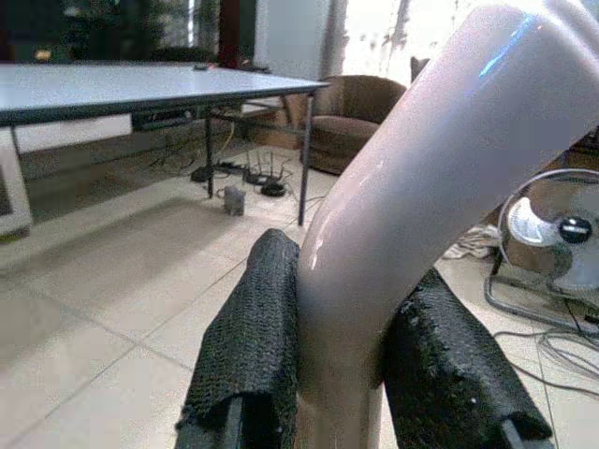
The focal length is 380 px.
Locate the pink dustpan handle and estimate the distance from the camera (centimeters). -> (440, 177), 6.1 centimeters
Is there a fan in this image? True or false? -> True.
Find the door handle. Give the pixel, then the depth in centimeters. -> Door handle not found.
